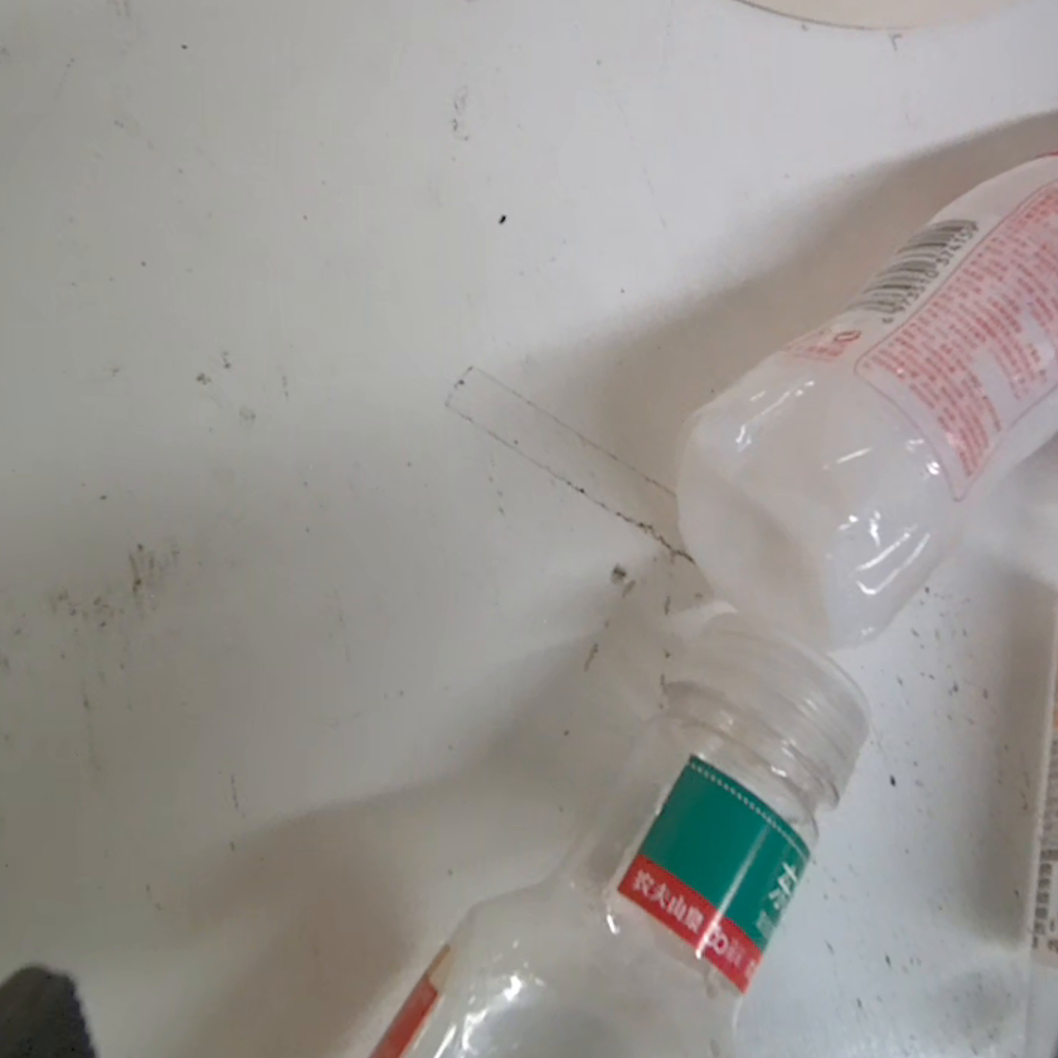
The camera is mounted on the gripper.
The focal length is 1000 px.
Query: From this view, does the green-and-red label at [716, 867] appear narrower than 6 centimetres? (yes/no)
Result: yes
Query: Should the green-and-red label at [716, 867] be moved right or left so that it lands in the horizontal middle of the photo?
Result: left
